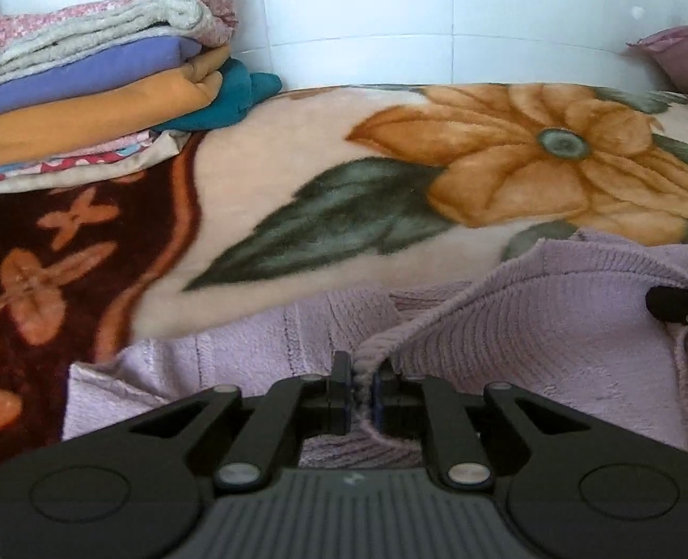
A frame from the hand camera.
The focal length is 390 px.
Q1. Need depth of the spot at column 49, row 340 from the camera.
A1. 0.208 m.

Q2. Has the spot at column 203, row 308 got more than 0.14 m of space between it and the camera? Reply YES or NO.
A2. YES.

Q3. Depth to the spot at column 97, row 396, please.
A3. 0.155 m.

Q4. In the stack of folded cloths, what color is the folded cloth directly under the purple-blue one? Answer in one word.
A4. Orange

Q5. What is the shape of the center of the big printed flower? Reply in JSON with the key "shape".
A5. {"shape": "round"}

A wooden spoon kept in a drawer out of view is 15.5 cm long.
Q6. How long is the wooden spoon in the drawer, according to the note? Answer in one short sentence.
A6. The wooden spoon is 15.5 cm long.

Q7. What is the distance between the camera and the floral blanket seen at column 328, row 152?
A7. 0.408 m.

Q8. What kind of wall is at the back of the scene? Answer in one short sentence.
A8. The back wall is covered in white tiles.

